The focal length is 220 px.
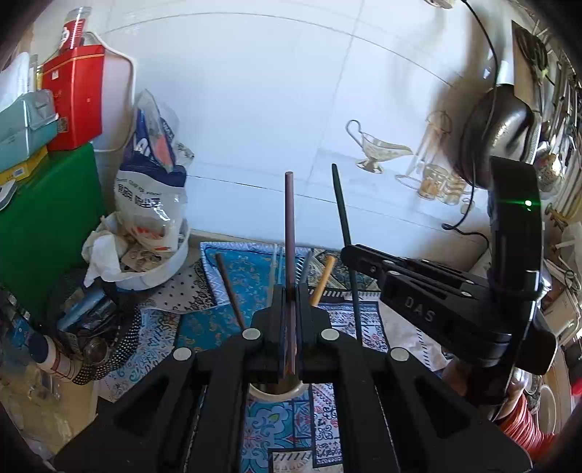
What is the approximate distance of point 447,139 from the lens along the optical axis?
1.008 feet

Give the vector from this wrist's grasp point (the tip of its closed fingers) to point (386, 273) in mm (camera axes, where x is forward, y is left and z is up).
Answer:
(-7, -57, 12)

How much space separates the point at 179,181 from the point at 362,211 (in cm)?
32.5

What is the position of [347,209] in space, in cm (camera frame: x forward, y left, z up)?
(41.4, -10.5, 4.8)

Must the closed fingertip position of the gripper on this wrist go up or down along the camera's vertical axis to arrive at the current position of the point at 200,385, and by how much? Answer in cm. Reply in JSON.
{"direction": "down", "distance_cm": 1.8}

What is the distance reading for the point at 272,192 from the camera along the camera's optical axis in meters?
0.392

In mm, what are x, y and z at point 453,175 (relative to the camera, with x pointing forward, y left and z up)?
(354, -325, 119)

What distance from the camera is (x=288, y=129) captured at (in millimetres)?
318

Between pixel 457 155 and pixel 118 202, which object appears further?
pixel 457 155

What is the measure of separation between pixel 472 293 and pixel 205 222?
0.442m

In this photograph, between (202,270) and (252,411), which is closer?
(252,411)

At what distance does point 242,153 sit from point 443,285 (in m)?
0.333

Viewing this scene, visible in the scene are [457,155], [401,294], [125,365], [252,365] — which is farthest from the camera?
[457,155]

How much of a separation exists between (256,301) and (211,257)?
0.133 m

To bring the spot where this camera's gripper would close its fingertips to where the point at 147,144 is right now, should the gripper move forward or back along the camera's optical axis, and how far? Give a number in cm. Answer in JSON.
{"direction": "forward", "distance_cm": 8.2}

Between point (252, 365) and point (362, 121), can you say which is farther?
point (362, 121)

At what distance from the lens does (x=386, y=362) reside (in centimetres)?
6.3

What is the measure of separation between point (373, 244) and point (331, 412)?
13.81 inches

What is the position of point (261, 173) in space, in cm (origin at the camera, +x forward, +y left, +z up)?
(36.8, 5.1, 10.3)

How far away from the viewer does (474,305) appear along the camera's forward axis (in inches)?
3.29

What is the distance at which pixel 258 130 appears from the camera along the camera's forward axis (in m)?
0.318

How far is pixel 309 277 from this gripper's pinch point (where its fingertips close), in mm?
358

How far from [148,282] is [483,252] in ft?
2.687

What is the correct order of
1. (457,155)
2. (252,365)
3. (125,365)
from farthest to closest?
(457,155)
(125,365)
(252,365)

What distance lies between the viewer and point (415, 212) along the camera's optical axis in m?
0.416

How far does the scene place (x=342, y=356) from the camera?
0.218 feet

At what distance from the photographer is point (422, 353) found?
1.232 feet
